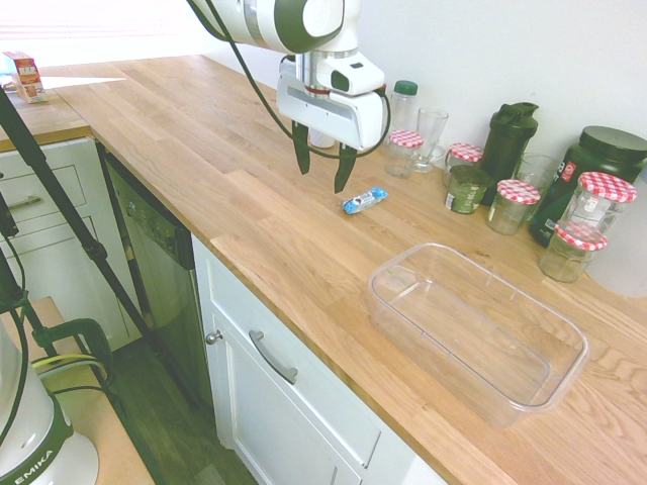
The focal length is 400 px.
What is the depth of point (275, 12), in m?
0.41
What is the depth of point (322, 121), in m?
0.59
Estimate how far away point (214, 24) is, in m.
0.48
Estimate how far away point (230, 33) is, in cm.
48.2
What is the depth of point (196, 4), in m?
0.47
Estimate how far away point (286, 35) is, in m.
0.43
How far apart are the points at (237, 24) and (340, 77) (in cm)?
13.9
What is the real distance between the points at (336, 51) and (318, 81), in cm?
4.3
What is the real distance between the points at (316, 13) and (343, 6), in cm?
4.7
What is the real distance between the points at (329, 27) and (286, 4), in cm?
6.3
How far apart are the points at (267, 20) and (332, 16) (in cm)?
7.7
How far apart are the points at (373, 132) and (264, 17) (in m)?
0.20
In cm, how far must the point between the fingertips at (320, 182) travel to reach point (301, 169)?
4.3
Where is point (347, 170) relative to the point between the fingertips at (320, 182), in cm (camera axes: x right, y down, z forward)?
4.2, -1.1, -5.7
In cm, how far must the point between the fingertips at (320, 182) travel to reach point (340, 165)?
7.7
